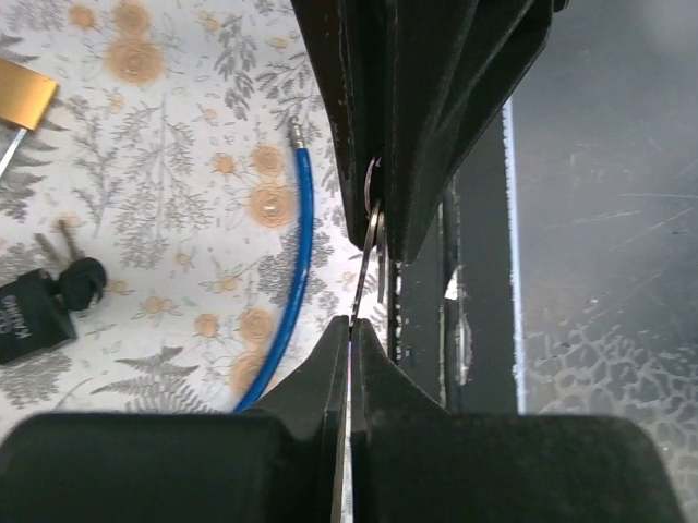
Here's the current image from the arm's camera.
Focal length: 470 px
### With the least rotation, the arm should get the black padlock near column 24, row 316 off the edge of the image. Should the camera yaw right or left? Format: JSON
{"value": "right"}

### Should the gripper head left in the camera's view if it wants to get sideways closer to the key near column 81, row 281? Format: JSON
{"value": "yes"}

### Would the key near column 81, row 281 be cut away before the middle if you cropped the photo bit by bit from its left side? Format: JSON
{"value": "yes"}

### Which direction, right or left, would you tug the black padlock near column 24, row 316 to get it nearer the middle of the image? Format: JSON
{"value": "right"}

